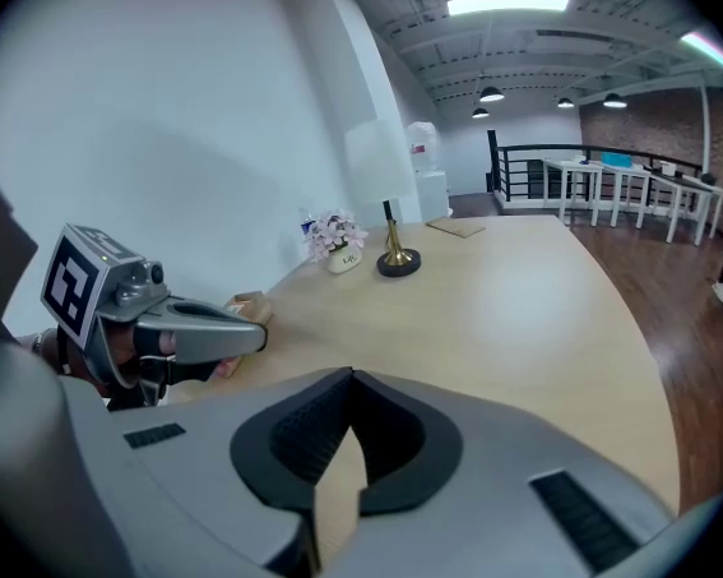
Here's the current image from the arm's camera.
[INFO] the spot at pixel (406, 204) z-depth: 1225 mm.
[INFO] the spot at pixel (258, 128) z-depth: 541 mm.
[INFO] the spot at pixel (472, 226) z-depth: 627 mm.
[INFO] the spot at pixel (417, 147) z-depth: 1369 mm.
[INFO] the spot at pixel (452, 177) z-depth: 4322 mm.
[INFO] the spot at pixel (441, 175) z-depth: 1426 mm.
